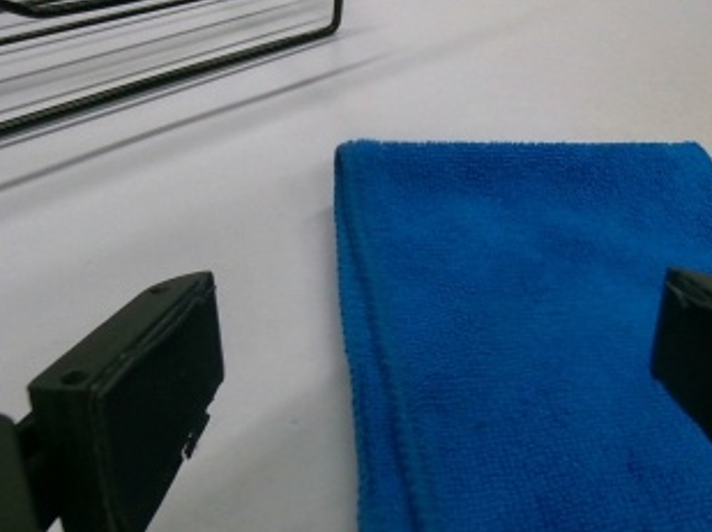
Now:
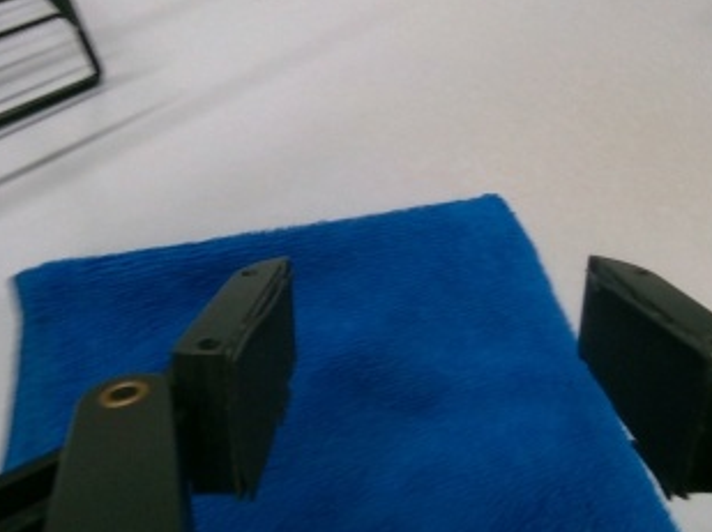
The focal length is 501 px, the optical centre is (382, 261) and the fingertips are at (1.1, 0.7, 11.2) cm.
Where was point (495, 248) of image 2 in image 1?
[701, 182]
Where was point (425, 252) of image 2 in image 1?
[646, 176]
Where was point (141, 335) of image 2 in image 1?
[430, 208]
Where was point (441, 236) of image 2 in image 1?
[658, 166]
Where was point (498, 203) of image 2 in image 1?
[699, 149]
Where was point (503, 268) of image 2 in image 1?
[709, 196]
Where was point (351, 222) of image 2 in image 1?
[587, 145]
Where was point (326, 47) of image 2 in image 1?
[513, 28]
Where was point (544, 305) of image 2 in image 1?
out of view
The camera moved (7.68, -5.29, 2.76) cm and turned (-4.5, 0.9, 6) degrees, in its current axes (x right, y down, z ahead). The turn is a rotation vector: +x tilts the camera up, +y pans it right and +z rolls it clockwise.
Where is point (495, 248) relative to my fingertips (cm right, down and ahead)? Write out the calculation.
Match in image 1: (701, 182)
Lens distortion: small
Without the rotation = (701, 182) rotated by (4.5, -0.9, -6) degrees = (684, 109)
Parallax in x = 684 - 495 = 189 px
Pixels from centre = 684 - 382 = 302 px
Depth = (focal length * move right - pixels from centre * move ahead) / parallax = (501 * 7.68 - 302 * 2.76) / 189 = (3847.68 - 833.52) / 189 = 3014.16 / 189 = 15.9 cm
Right of the camera = (x - centre x) * depth / focal length = (495 - 382) * 15.9 / 501 = 3.6 cm
Down from the camera = (y - centre y) * depth / focal length = (248 - 261) * 15.9 / 501 = -0.4 cm
From the fingertips = (right, down, depth) - fingertips = (3.6, -0.4, 15.9) - (1.1, 0.7, 11.2) = (2.5, -1.1, 4.7) cm
Between the fingers? no
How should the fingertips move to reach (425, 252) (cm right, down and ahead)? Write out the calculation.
Match in image 1: (646, 176)
Lens distortion: small
Without the rotation = (646, 176) rotated by (4.5, -0.9, -6) degrees = (628, 109)
Parallax in x = 628 - 425 = 203 px
Pixels from centre = 628 - 382 = 246 px
Depth = (focal length * move right - pixels from centre * move ahead) / parallax = (501 * 7.68 - 246 * 2.76) / 203 = (3847.68 - 678.96) / 203 = 3168.72 / 203 = 15.6 cm
Right of the camera = (x - centre x) * depth / focal length = (425 - 382) * 15.6 / 501 = 1.3 cm
Down from the camera = (y - centre y) * depth / focal length = (252 - 261) * 15.6 / 501 = -0.3 cm
From the fingertips = (right, down, depth) - fingertips = (1.3, -0.3, 15.6) - (1.1, 0.7, 11.2) = (0.2, -1.0, 4.4) cm
Between the fingers? no
